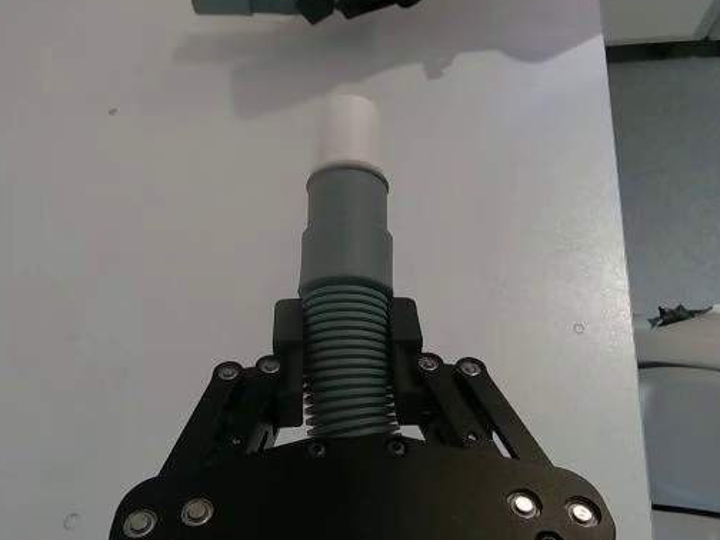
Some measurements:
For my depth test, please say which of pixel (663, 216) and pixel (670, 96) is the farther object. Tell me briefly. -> Seen from the camera, of pixel (663, 216) and pixel (670, 96) the further one is pixel (670, 96).
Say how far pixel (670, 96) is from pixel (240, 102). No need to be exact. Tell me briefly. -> The estimated distance from pixel (240, 102) to pixel (670, 96) is 1.15 metres.
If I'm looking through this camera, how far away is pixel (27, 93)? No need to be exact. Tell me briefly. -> Pixel (27, 93) sits 0.34 metres from the camera.
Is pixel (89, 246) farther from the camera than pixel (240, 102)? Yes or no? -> No.
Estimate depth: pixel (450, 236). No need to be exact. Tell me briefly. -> Measured from the camera, pixel (450, 236) is 0.31 metres away.
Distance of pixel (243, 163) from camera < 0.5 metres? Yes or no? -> Yes.
